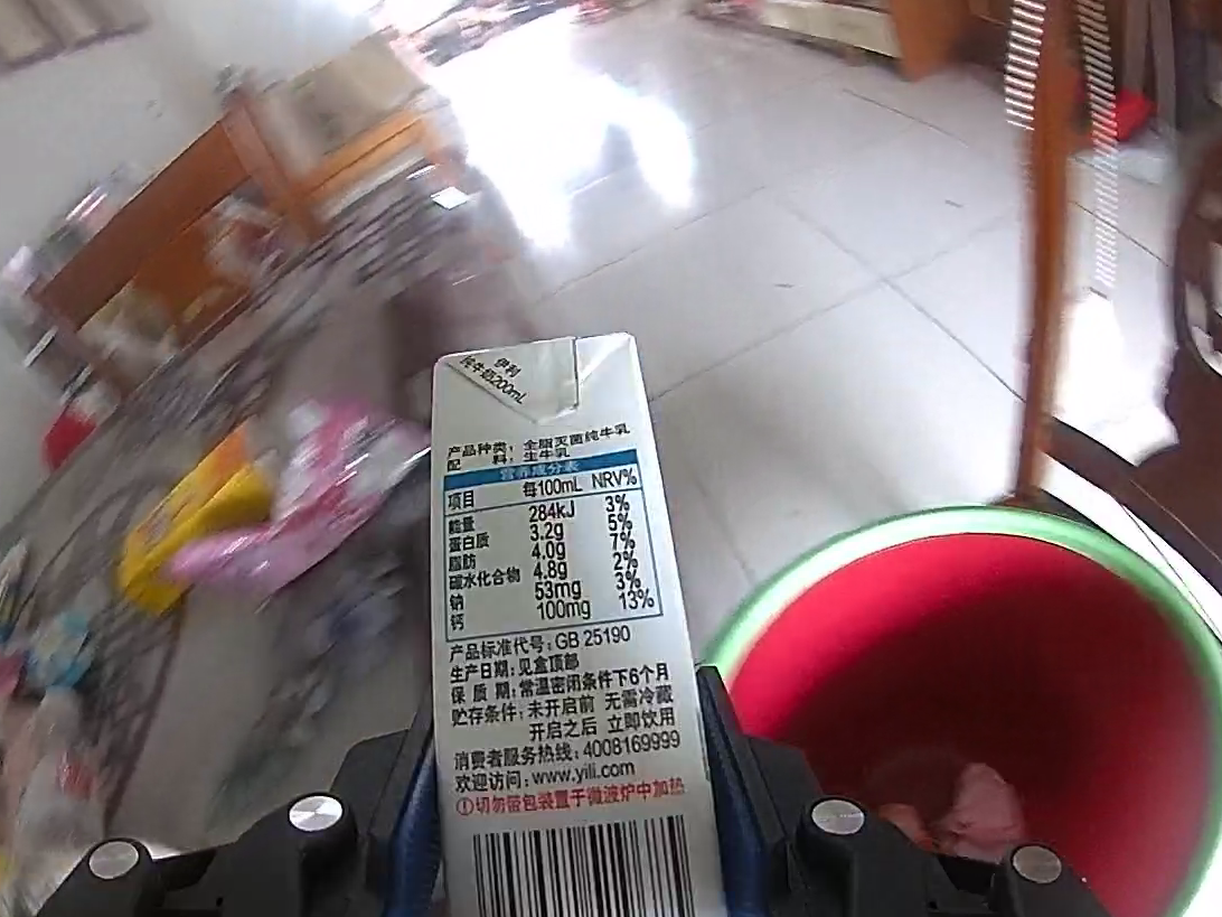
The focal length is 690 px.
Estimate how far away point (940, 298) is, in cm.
124.4
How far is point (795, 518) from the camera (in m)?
1.125
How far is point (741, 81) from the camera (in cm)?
228.3
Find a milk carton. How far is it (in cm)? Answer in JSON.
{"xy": [564, 660], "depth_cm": 9.5}
